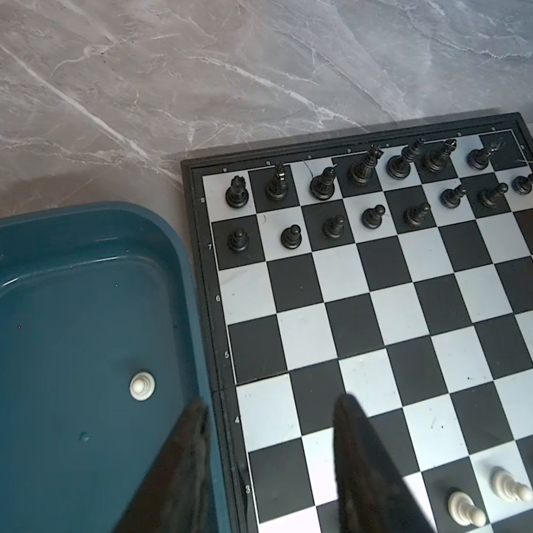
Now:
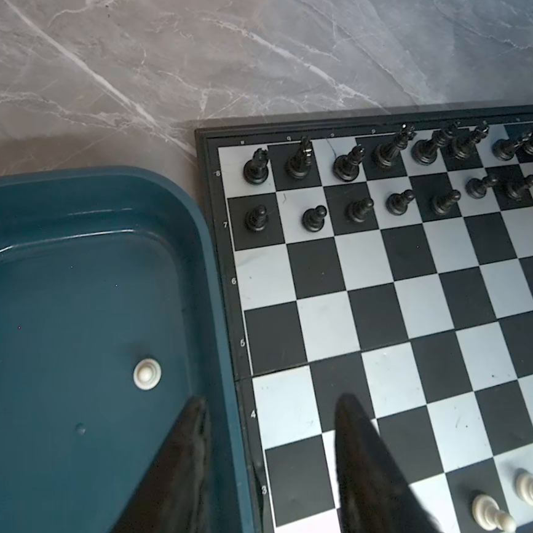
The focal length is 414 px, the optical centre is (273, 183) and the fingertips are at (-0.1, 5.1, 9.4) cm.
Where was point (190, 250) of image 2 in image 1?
[176, 272]
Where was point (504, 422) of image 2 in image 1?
[480, 422]
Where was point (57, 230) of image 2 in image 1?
[61, 260]
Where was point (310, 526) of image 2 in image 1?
[291, 522]
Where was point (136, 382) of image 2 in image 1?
[132, 393]
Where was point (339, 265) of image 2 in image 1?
[316, 279]
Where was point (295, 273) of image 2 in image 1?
[275, 289]
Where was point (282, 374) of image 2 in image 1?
[264, 382]
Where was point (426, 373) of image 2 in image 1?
[402, 377]
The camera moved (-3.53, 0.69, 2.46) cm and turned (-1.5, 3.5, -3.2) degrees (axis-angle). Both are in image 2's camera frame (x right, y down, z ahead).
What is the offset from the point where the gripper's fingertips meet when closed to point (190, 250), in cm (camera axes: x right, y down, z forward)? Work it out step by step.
In image 1: (176, 272)
Lens distortion: small
Corrected for the turn = (176, 272) rotated by (1.5, -3.5, 3.2) degrees = (145, 256)
Shift in x = 145 - 190 = -45 px
Pixels from centre = 145 - 273 = -128 px
Depth = (focal length × move right - pixels from centre × move ahead) / shift = (414 × (-3.53) - (-128) × 2.46) / (-45) = (-1461.42 - (-314.88)) / (-45) = -1146.54 / (-45) = 25.5 cm
Right of the camera ≈ -5.0 cm
Down from the camera ≈ 3.8 cm
From the fingertips = (right, down, depth) - fingertips = (-5.0, 3.8, 25.5) - (-0.1, 5.1, 9.4) = (-4.9, -1.3, 16.1) cm
Between the fingers? no
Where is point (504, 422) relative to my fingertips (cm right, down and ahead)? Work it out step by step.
In image 1: (480, 422)
Lens distortion: small
Corrected for the turn = (480, 422) rotated by (1.5, -3.5, 3.2) degrees = (434, 412)
Shift in x = 434 - 504 = -70 px
Pixels from centre = 434 - 273 = 161 px
Depth = (focal length × move right - pixels from centre × move ahead) / shift = (414 × (-3.53) - 161 × 2.46) / (-70) = (-1461.42 - 396.06) / (-70) = -1857.48 / (-70) = 26.5 cm
Right of the camera ≈ 14.8 cm
Down from the camera ≈ 14.3 cm
From the fingertips = (right, down, depth) - fingertips = (14.8, 14.3, 26.5) - (-0.1, 5.1, 9.4) = (14.9, 9.2, 17.1) cm
Between the fingers? no
